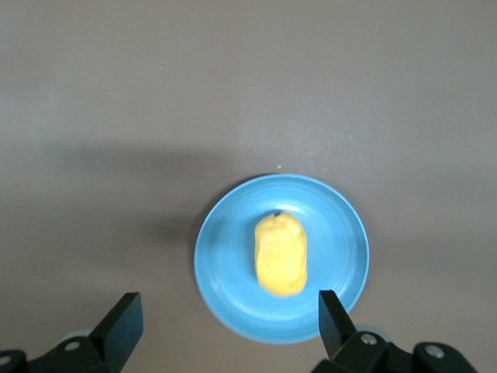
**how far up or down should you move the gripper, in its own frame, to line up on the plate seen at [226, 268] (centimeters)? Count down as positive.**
5.4

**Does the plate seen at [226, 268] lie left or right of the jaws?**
left

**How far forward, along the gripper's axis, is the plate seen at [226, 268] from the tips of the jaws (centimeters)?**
17.6

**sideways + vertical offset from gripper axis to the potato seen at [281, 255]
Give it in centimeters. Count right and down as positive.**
(4.3, 2.5)

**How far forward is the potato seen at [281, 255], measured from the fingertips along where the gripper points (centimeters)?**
13.8

